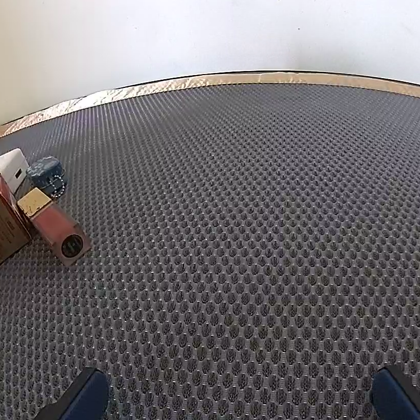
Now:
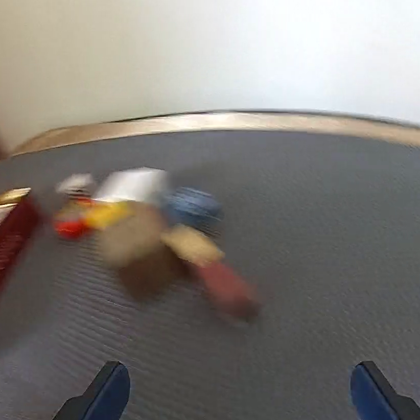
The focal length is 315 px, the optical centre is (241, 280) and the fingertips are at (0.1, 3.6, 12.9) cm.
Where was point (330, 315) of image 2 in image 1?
[166, 237]
